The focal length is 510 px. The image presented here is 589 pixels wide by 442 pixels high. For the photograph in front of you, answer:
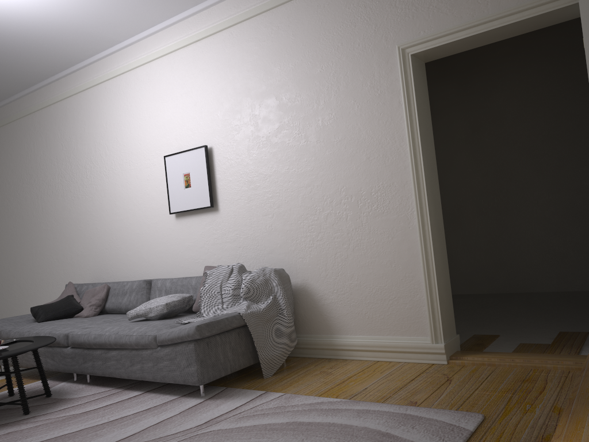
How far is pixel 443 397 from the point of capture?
286 cm

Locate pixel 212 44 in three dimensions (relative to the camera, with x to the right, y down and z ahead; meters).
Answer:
(-0.94, -1.62, 4.66)

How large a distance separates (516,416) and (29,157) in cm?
638

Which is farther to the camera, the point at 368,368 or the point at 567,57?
the point at 567,57

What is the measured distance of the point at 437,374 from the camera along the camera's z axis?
10.8ft

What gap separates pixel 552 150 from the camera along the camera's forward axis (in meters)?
6.19

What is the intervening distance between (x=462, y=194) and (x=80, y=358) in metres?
4.96

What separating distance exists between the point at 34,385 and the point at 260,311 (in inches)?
81.2

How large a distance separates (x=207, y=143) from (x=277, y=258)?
4.30 feet

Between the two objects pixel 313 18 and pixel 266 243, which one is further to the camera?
pixel 266 243

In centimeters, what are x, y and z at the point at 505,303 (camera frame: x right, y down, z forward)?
(216, 93, 577)

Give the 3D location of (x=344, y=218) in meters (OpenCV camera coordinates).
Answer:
(0.23, -0.02, 3.95)

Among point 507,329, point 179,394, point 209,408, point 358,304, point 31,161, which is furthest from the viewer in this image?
point 31,161

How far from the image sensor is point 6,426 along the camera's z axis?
3.17 metres

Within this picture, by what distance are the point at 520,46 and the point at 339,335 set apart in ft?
14.9

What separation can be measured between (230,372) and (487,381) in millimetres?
1675

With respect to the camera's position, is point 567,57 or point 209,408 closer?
point 209,408

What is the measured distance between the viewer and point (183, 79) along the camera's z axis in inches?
192

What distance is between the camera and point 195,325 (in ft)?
10.8

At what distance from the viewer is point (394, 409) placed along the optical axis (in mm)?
2728

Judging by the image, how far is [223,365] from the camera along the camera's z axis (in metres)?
3.45

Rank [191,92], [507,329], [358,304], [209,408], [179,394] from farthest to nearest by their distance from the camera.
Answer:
[191,92], [507,329], [358,304], [179,394], [209,408]

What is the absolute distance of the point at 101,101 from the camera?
5614 mm
